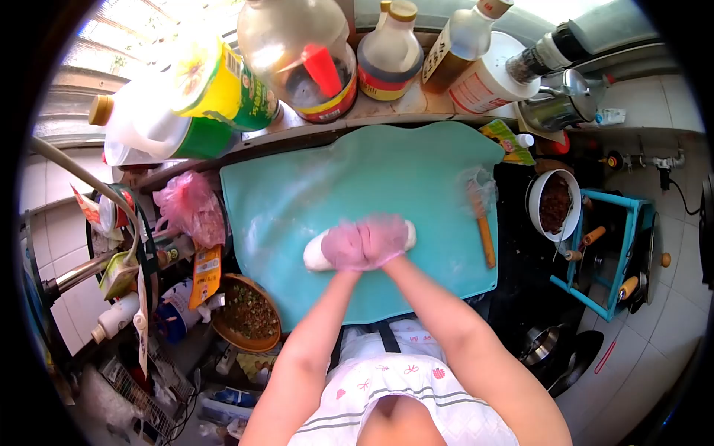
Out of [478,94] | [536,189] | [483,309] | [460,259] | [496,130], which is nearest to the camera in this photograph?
[478,94]

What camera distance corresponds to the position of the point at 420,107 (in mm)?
361

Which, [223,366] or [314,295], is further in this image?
[223,366]

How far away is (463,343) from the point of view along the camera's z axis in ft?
1.010

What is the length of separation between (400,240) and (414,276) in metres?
0.094

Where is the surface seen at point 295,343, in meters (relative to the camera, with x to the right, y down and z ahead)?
(-0.123, 0.183, 0.328)

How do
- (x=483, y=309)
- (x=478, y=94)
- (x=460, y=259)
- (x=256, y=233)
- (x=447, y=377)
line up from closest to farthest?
(x=447, y=377)
(x=478, y=94)
(x=256, y=233)
(x=460, y=259)
(x=483, y=309)

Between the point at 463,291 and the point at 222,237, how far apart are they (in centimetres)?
64.5

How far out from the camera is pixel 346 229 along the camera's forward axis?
1.464ft

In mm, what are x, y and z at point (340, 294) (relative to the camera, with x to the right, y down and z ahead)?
(-58, 120, 428)

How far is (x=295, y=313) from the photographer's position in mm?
560

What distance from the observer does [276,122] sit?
0.354 meters

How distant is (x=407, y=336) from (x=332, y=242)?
323 millimetres

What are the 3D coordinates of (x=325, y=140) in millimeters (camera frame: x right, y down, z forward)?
(-91, -188, 440)

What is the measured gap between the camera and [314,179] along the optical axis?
1.510 feet

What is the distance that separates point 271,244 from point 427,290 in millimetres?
379

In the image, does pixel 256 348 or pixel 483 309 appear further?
pixel 483 309

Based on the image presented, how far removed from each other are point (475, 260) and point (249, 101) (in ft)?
1.996

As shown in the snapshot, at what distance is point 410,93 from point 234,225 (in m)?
0.490

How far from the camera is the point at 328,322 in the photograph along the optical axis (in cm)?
38.0

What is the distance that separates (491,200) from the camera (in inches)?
20.29

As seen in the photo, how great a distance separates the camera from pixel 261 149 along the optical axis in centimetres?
43.5
